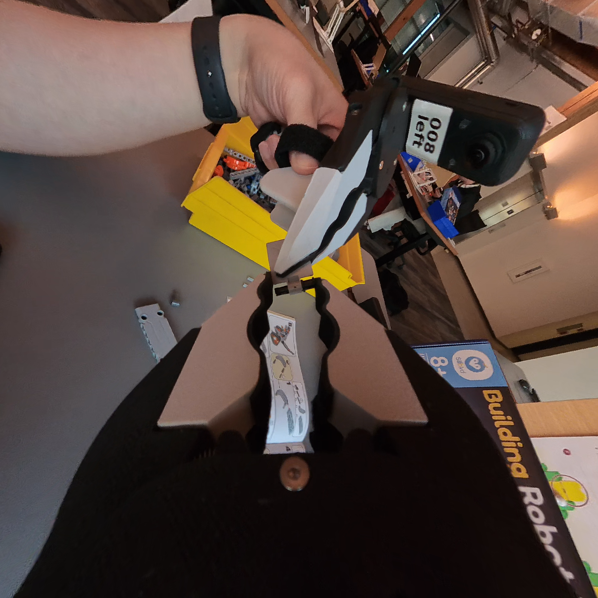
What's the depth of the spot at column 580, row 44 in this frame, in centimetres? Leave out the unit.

397.3

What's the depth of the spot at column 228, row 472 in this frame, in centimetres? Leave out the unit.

5.0

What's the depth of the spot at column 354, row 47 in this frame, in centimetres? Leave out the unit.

434.8

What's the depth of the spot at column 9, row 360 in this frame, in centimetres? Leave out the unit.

18.9

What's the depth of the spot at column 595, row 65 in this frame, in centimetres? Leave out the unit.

378.2

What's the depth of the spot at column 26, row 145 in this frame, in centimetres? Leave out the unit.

21.0

